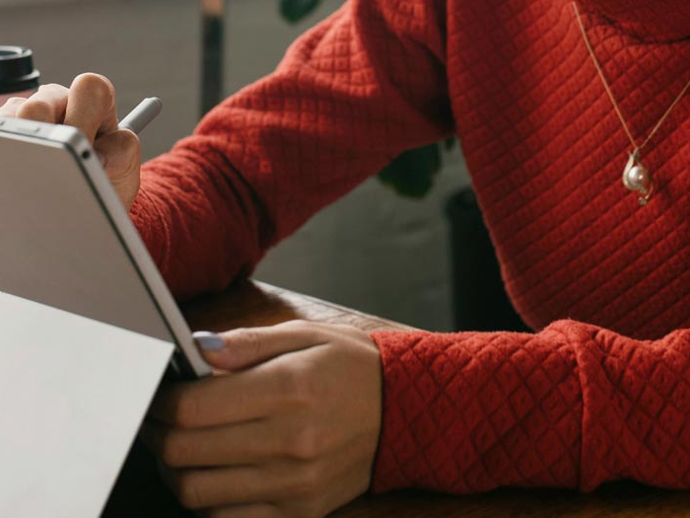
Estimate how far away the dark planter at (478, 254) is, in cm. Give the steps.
Edge pixels: (455, 191), (512, 332)
Physical size ≈ 21.6 cm
Size in pixels = √((512 − 455)² + (332 − 191)²) = 152 px
Focal length ≈ 1600 px
Distance from the camera = focal length × physical size / size in pixels = 1600 × 21.6 / 152 = 227.4 cm
